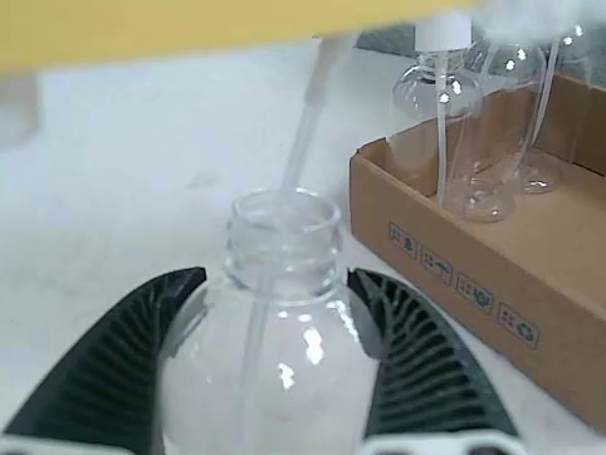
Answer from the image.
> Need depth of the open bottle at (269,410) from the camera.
In camera coordinates, the open bottle at (269,410) has a depth of 10.3 cm.
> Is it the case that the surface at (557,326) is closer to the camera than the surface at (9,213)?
Yes.
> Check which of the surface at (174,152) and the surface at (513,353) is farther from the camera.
Checking the surface at (174,152) against the surface at (513,353), the farther from the camera turns out to be the surface at (174,152).
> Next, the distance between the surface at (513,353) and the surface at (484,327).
The straight-line distance between the surface at (513,353) and the surface at (484,327) is 1.6 cm.
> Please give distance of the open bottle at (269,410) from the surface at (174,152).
The segment joining the open bottle at (269,410) and the surface at (174,152) has a length of 34.8 cm.
